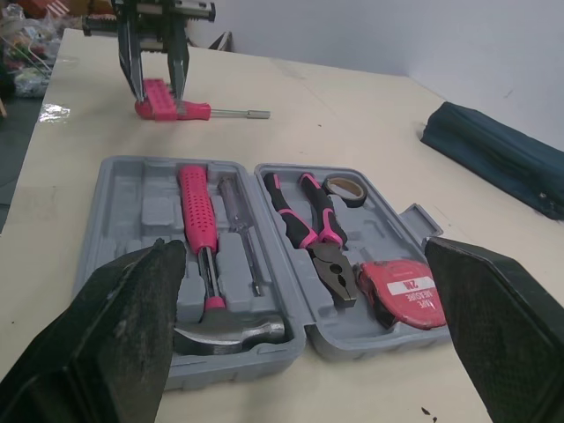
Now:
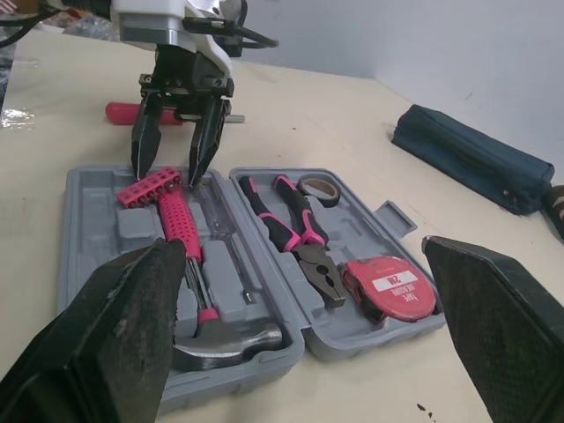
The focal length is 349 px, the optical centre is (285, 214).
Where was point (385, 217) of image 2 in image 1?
[410, 220]
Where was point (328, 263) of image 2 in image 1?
[343, 262]
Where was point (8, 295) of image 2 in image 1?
[38, 269]
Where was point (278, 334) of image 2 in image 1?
[281, 327]
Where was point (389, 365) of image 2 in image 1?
[398, 372]
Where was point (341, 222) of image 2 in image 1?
[365, 223]
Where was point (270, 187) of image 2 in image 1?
[295, 184]
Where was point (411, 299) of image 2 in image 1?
[426, 305]
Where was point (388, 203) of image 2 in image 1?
[414, 206]
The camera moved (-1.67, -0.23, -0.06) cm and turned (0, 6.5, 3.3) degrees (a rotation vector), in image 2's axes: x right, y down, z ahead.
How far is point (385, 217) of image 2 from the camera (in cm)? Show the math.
In image 1: (410, 220)
Lens distortion: small
Without the rotation = (410, 220) rotated by (0, -6.5, -3.3) degrees = (367, 214)
Parallax in x = 367 - 385 = -18 px
Pixels from centre = 367 - 285 = 82 px
Depth = (focal length * move right - pixels from centre * move ahead) / parallax = (349 * (-1.67) - 82 * (-0.06)) / (-18) = (-582.83 - (-4.92)) / (-18) = -577.91 / (-18) = 32.1 cm
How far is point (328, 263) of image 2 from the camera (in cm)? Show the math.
In image 1: (343, 262)
Lens distortion: small
Without the rotation = (343, 262) rotated by (0, -6.5, -3.3) degrees = (306, 259)
Parallax in x = 306 - 328 = -22 px
Pixels from centre = 306 - 285 = 21 px
Depth = (focal length * move right - pixels from centre * move ahead) / parallax = (349 * (-1.67) - 21 * (-0.06)) / (-22) = (-582.83 - (-1.26)) / (-22) = -581.57 / (-22) = 26.4 cm
